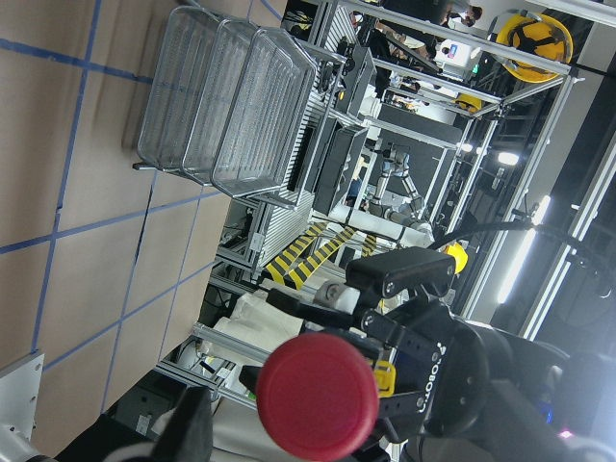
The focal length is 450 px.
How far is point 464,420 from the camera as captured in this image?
247mm

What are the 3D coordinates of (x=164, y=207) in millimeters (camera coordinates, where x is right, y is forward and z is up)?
(-304, 928, 53)

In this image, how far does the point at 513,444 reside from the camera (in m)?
0.12

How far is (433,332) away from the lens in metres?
0.25

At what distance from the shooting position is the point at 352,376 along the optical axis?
0.14m

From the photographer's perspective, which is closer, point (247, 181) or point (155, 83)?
point (155, 83)

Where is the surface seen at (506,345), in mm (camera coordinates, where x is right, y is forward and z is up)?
(120, 273, -69)

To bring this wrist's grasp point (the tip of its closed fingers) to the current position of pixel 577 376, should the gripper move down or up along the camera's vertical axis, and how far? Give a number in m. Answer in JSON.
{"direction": "down", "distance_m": 0.027}

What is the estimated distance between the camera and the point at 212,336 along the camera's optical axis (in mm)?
1480

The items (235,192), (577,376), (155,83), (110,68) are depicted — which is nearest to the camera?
(577,376)

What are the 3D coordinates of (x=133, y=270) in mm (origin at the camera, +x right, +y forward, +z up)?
(-357, 898, -77)

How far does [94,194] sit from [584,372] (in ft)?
2.18

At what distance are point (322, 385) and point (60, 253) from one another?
0.64 meters

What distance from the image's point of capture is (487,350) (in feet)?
0.84

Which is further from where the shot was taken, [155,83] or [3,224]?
[155,83]

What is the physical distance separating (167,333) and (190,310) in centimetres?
12.1

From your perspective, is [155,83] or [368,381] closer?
[368,381]

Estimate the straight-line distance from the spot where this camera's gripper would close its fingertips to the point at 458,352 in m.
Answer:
0.12

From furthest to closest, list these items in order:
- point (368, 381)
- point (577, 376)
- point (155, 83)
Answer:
point (155, 83)
point (577, 376)
point (368, 381)

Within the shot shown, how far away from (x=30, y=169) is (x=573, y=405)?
0.60 metres

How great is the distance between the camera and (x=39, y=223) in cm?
59.3

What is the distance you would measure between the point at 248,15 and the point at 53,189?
599 millimetres

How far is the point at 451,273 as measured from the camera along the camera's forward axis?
257mm

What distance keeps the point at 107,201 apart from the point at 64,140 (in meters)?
0.16

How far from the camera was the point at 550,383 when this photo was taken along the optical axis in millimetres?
278

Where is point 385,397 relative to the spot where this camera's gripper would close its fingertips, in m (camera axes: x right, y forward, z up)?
(0.026, 0.069, -0.027)

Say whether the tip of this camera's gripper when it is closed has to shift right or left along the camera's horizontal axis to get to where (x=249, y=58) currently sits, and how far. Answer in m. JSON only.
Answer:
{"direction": "left", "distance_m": 0.103}
